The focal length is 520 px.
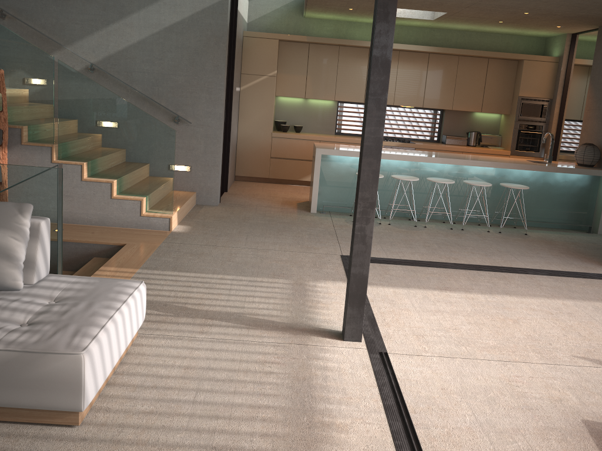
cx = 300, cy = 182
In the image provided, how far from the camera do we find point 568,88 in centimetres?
884

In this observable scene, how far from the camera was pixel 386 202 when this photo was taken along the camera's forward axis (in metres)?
7.34

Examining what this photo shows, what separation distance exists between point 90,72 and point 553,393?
628 centimetres

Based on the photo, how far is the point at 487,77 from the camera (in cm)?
914

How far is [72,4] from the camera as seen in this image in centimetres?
667

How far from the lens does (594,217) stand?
7.40 m

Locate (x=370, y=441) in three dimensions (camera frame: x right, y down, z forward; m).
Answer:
(0.33, 1.25, 2.50)

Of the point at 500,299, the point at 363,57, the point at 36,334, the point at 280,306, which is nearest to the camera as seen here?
the point at 36,334

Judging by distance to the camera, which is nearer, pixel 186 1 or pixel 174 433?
pixel 174 433

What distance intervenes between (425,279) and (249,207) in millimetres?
3061

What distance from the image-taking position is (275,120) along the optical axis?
30.9ft

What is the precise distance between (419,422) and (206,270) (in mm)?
2451

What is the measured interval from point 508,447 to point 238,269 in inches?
107

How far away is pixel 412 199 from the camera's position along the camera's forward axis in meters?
7.34

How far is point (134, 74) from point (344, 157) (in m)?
3.02

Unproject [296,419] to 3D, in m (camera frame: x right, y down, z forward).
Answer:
(-0.03, 1.20, 2.62)

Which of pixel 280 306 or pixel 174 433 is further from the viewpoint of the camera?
pixel 280 306

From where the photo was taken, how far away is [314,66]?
906 centimetres

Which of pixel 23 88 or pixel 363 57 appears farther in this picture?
pixel 363 57

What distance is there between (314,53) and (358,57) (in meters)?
0.78

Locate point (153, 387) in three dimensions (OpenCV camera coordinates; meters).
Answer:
(-0.79, 1.11, 2.79)

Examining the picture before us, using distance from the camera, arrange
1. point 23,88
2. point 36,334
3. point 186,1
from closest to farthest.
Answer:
1. point 36,334
2. point 23,88
3. point 186,1

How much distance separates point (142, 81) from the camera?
270 inches
